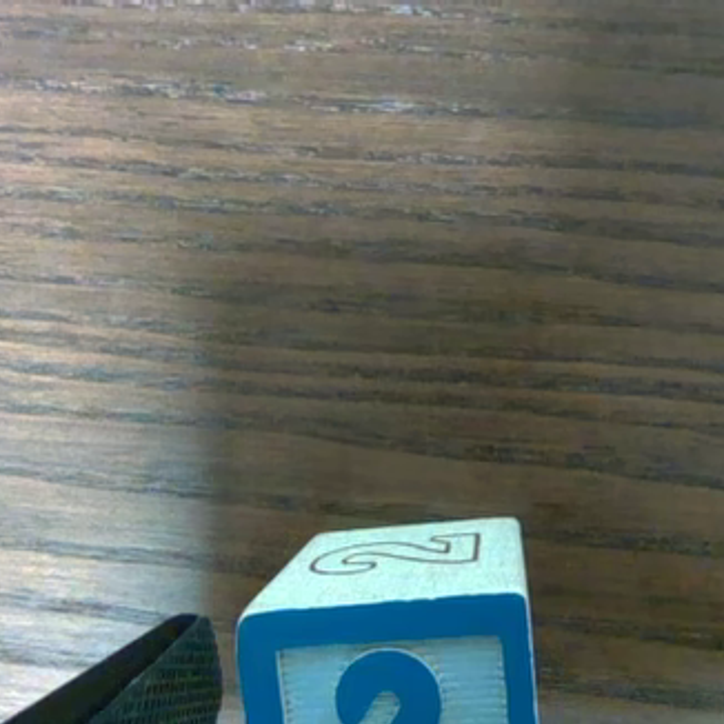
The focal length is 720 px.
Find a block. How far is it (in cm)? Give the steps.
Pixel: (385, 629)
Opposite edges: (240, 679), (530, 657)
Size in the image = √((530 - 240)² + (679 - 657)²) = 291 px
Actual size ≈ 2.8 cm
Distance from the camera = focal length × actual size / size in the image = 720 × 2.8 / 291 = 6.9 cm
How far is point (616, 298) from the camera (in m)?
0.098
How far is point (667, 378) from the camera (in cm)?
9.9
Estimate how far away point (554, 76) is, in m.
0.097
